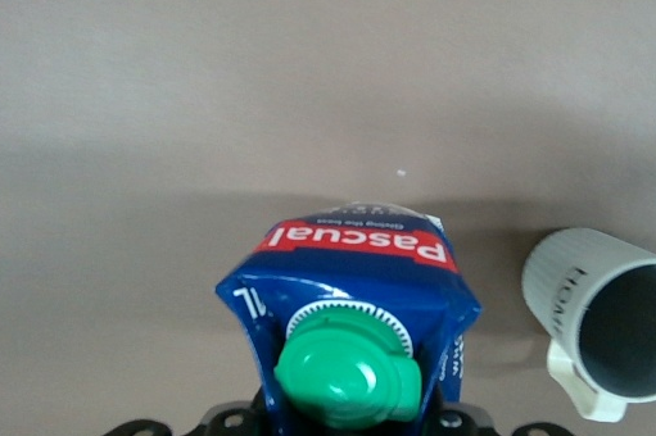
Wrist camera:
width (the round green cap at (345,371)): 3.5 cm
